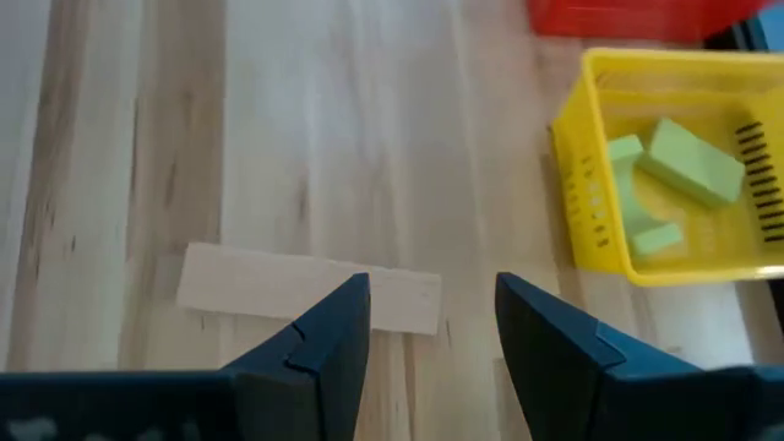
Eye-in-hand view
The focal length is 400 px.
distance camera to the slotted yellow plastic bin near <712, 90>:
226 millimetres.
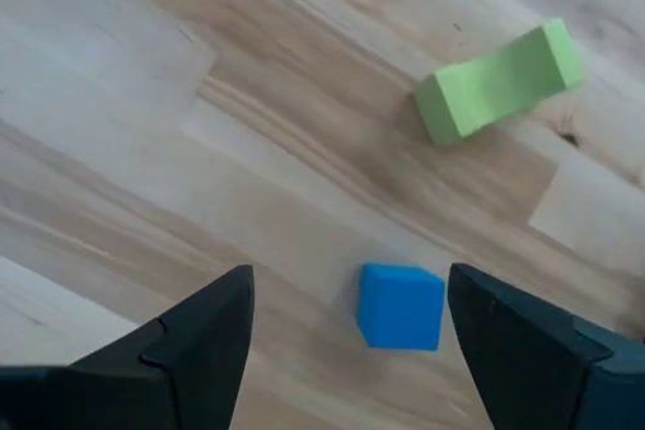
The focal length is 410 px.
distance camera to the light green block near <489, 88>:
181 millimetres.
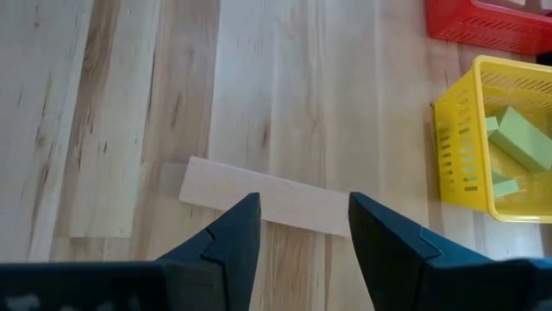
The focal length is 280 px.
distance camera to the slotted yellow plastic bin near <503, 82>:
221 millimetres.
